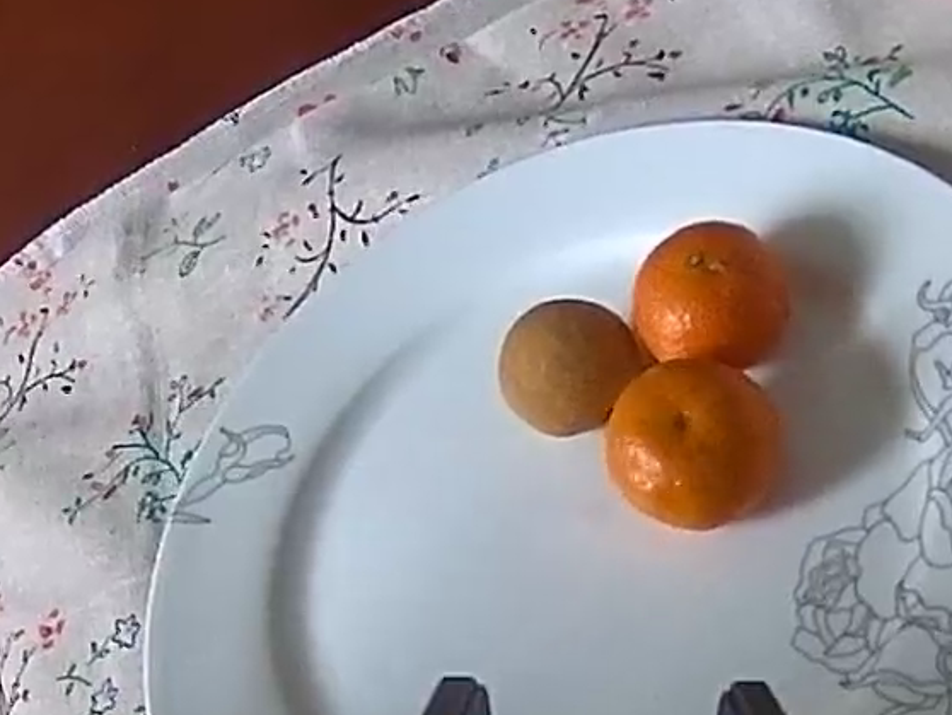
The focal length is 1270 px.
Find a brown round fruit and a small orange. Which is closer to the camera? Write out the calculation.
Brown round fruit: at (565, 362), depth ≈ 26.2 cm
Small orange: at (688, 430), depth ≈ 23.3 cm
Comparison: 23.3 < 26.2
Closer: small orange
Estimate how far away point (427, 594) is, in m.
0.265
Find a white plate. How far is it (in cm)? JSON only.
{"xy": [384, 531], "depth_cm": 27.9}
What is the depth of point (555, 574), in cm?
25.5
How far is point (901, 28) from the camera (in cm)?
31.0
